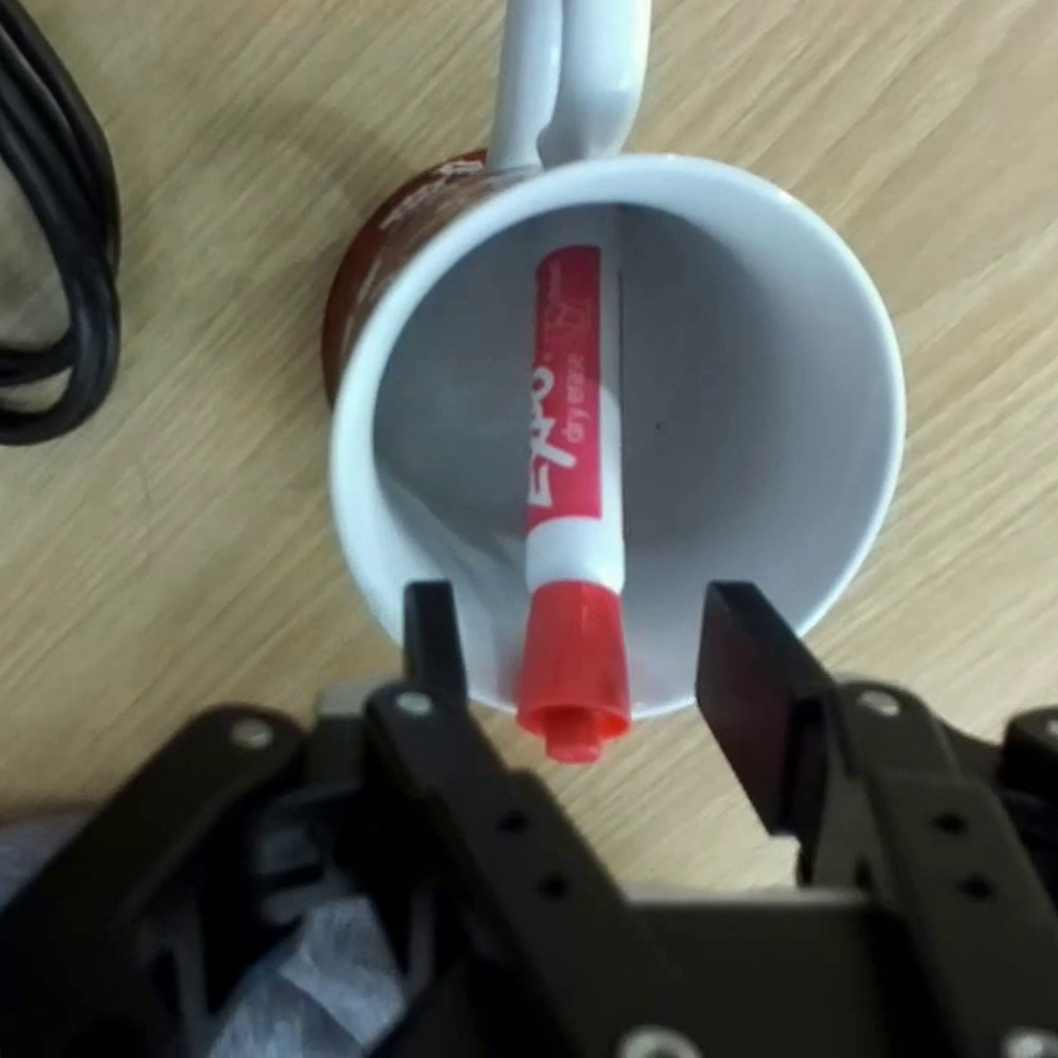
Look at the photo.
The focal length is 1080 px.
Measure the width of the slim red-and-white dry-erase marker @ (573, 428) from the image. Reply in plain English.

The estimated width of the slim red-and-white dry-erase marker @ (573, 428) is 15 millimeters.

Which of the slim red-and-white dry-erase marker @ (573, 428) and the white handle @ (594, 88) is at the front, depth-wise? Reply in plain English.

Comparing how far the slim red-and-white dry-erase marker @ (573, 428) and the white handle @ (594, 88) are from the camera, the nearer is the white handle.

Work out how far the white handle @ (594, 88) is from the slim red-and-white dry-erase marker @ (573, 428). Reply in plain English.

The slim red-and-white dry-erase marker @ (573, 428) lies at a distance from the white handle @ (594, 88) of about 54 millimeters.

